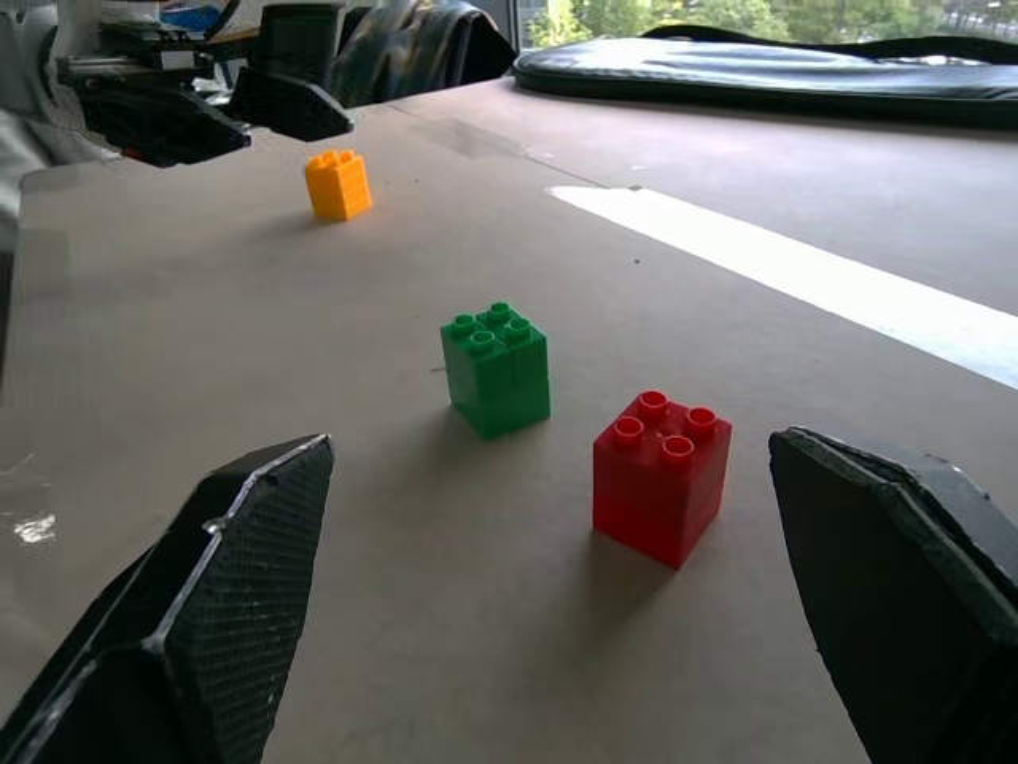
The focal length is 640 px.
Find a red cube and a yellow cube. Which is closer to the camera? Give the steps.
Red cube: at (660, 475), depth ≈ 17.4 cm
Yellow cube: at (336, 183), depth ≈ 43.5 cm
Depths: 17.4 < 43.5
Answer: red cube
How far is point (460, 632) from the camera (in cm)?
17.4
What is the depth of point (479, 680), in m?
0.162
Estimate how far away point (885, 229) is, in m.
0.356
